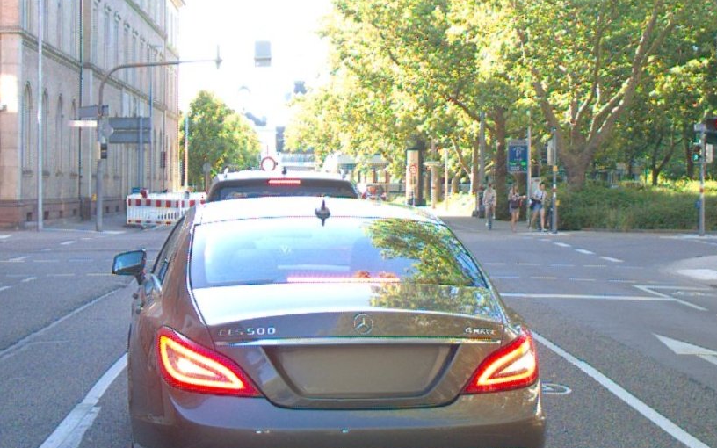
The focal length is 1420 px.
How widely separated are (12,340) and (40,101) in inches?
1214

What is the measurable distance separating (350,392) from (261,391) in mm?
357

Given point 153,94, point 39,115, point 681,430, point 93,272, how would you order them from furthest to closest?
1. point 153,94
2. point 39,115
3. point 93,272
4. point 681,430

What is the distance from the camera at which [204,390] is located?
5601 millimetres

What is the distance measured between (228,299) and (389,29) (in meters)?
71.6

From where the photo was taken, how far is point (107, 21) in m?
62.2

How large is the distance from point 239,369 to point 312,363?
0.29 metres

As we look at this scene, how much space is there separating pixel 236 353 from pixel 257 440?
1.10ft

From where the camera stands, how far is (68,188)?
53458 millimetres

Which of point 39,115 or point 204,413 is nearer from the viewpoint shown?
point 204,413

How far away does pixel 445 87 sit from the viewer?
67728mm

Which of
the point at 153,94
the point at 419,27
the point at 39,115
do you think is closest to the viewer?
the point at 39,115

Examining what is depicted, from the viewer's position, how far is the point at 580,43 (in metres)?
48.0

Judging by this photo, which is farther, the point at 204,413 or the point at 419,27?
the point at 419,27

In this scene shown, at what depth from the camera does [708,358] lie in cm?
1309

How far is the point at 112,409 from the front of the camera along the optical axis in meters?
9.86

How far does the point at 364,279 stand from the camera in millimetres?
6148

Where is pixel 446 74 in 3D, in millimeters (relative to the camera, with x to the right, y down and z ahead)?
(4114, -6662, 66016)

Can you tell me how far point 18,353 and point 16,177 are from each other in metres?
31.8

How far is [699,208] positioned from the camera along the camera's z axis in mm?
48240

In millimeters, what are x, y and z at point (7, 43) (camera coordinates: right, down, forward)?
(-10919, -5361, 43811)

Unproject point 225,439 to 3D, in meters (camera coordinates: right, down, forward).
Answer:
(-0.52, 0.81, 5.58)

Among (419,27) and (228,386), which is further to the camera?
(419,27)
